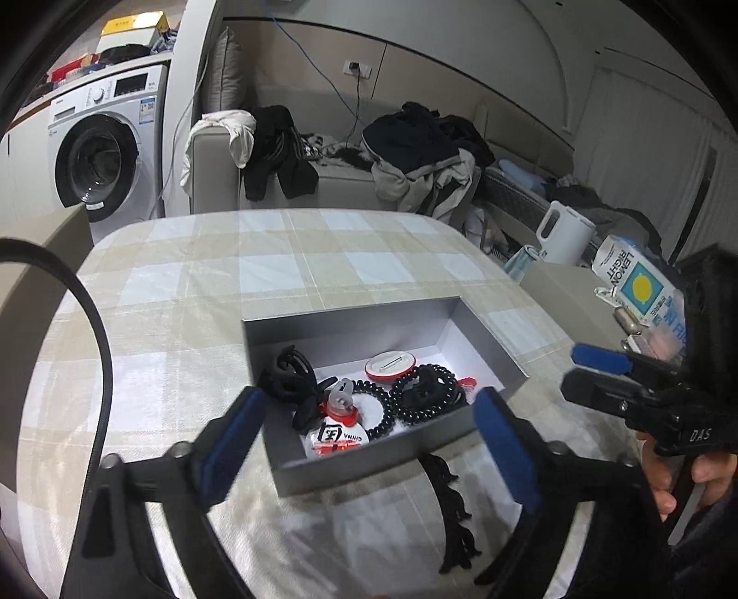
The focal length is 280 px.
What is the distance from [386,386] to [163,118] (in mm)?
1291

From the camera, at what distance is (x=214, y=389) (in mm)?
190

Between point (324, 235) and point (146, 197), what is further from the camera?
point (146, 197)

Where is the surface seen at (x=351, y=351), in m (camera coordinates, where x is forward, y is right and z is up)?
(0.230, -0.014, -0.031)

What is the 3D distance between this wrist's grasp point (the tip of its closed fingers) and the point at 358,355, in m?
0.11

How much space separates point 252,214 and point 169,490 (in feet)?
1.50

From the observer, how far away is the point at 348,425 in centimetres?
18.1

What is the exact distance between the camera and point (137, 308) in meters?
0.22

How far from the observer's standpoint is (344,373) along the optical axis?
0.23 metres

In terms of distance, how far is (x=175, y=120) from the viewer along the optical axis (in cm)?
73.6

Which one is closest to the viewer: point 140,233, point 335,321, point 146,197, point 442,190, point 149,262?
point 335,321

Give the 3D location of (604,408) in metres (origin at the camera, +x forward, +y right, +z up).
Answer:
(0.101, 0.119, -0.048)

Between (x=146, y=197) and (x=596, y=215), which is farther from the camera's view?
(x=596, y=215)

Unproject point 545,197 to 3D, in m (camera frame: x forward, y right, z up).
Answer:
(1.771, 1.381, 0.916)

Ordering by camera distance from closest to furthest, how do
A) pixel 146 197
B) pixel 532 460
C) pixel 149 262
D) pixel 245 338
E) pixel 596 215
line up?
1. pixel 532 460
2. pixel 245 338
3. pixel 149 262
4. pixel 146 197
5. pixel 596 215

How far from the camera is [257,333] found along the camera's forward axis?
0.17 m

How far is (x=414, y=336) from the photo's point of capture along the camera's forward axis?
0.832 feet

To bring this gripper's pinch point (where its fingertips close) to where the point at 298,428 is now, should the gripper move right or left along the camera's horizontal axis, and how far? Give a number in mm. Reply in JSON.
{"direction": "left", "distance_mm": 45}

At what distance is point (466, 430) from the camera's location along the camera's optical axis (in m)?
0.20

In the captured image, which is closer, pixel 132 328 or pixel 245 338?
pixel 245 338

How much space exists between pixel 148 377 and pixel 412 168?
1.23 metres

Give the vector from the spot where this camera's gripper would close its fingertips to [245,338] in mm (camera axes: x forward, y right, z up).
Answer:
(25, -72, 20)

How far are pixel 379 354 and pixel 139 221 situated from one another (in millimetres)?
1280

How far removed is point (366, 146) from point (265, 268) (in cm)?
111.3

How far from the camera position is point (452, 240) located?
0.52m

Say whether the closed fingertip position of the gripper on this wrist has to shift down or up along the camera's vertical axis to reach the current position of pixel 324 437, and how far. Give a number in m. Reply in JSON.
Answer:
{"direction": "down", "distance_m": 0.047}

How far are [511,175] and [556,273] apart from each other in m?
1.87
